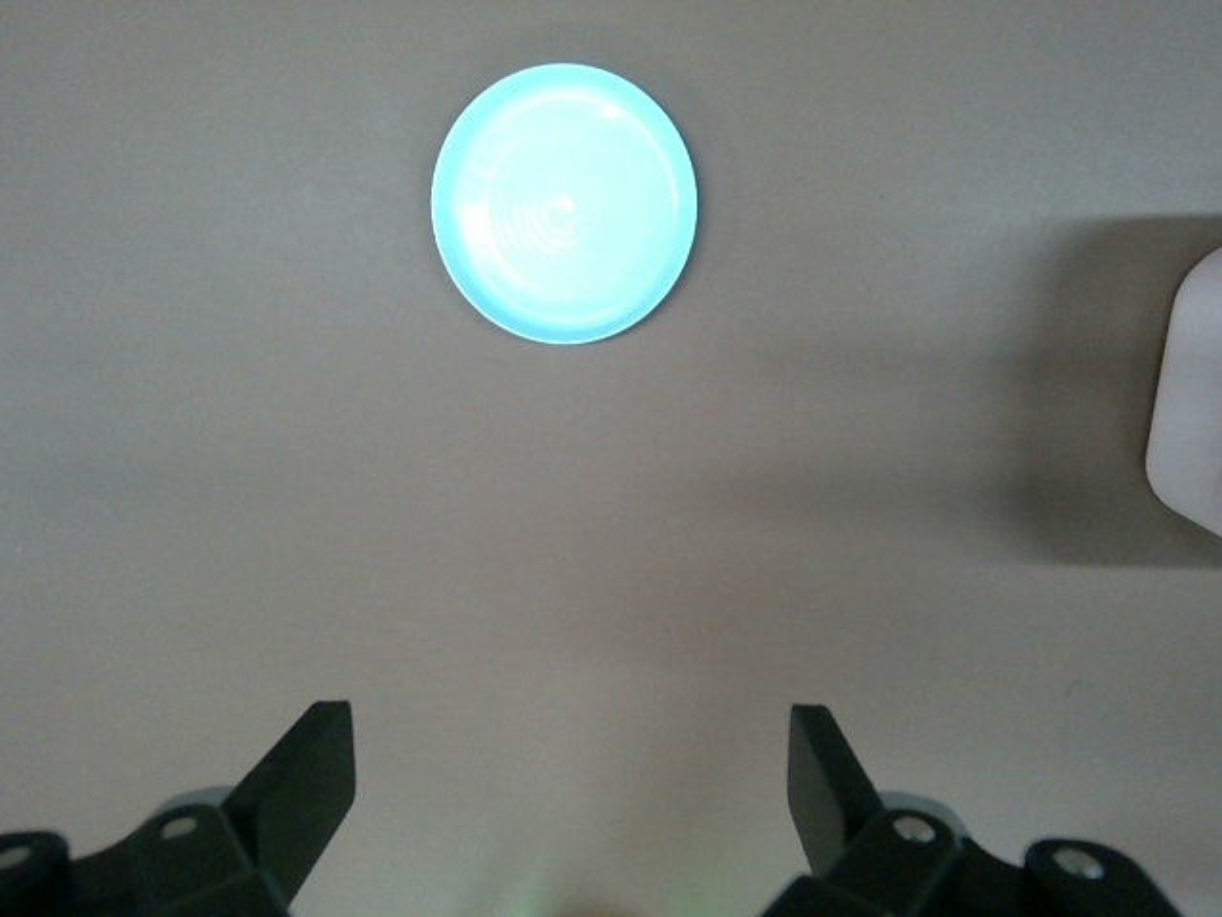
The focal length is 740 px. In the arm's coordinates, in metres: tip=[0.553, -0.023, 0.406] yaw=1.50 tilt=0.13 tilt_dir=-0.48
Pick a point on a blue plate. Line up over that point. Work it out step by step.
Blue plate: at (566, 205)
Where the gripper would land: (632, 435)
Gap right in the picture ≈ -0.043 m
Gap up in the picture ≈ 0.168 m
Picture right, in the arm's axes = (cos(yaw), sin(yaw)) = (cos(1.50), sin(1.50)) = (0.071, 0.997)
Picture up, in the arm's axes = (-sin(yaw), cos(yaw)) = (-0.997, 0.071)
Move = gap right * picture right + gap up * picture up = -0.043 * (0.071, 0.997) + 0.168 * (-0.997, 0.071) = (-0.171, -0.031) m
New position = tip + move = (0.553, -0.023) + (-0.171, -0.031) = (0.382, -0.054) m
Distance to move = sqrt((-0.171)^2 + (-0.031)^2) = 0.174 m
Already lined up (within 0.02 m)? 0.174 >= 0.02, so no
